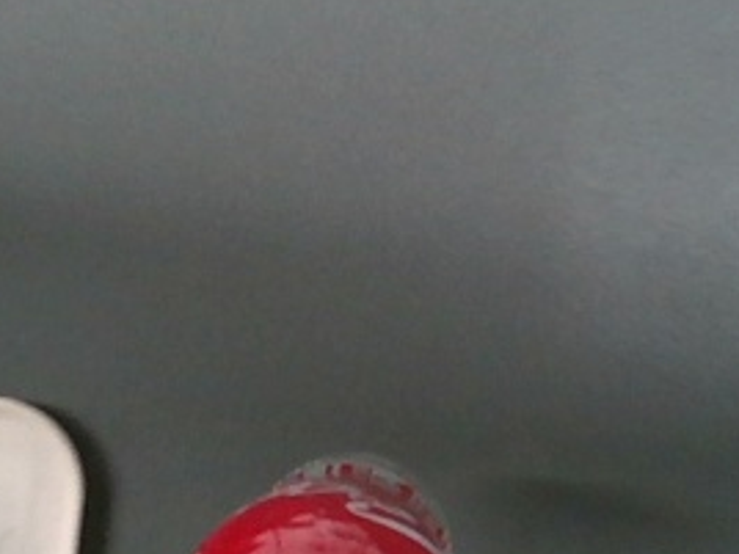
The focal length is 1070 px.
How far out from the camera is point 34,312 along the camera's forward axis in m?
0.397

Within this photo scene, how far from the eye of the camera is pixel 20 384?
39.5 cm

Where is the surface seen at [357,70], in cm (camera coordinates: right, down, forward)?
(-0.5, -7.7, 40.1)

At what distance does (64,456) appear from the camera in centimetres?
38.7

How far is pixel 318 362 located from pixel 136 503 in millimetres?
86

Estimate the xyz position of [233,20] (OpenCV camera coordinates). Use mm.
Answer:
(-52, -96, 404)

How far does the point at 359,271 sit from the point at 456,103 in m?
0.072

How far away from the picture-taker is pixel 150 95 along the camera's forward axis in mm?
402

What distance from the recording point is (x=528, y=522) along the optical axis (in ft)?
1.266

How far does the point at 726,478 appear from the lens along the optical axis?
0.386 m

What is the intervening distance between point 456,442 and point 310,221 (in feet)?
0.321

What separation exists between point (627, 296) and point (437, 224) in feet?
0.244

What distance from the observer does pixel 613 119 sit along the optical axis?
39.7cm

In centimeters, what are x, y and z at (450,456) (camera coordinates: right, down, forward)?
(3.0, 6.6, 38.9)

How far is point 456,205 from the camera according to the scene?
15.59 inches

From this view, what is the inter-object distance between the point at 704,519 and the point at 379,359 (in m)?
0.132

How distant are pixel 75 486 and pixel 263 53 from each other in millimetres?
175

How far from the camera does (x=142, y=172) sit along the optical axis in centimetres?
40.0
